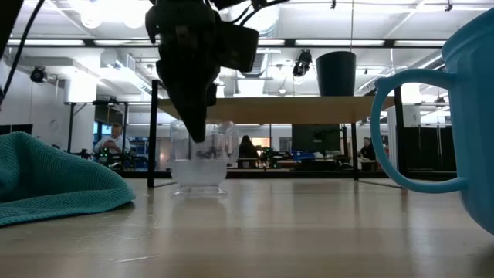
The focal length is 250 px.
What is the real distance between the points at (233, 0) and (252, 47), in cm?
6.8
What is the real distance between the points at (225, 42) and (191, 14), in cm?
8.1
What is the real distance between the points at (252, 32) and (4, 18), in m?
0.385
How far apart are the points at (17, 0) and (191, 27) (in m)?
0.350
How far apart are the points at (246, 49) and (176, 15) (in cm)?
9.8
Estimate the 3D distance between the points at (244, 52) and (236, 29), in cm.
2.5
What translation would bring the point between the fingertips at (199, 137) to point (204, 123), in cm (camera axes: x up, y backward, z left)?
1.4, 0.4, -0.6
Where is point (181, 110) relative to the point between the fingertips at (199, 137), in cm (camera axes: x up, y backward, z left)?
2.7, 0.9, 1.7
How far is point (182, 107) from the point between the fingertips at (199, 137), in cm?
3.5
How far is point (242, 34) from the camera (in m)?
0.280
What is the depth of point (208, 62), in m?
0.251
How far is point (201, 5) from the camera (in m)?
0.200
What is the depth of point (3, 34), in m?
0.381
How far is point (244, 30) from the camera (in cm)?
28.2
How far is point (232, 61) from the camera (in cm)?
30.8
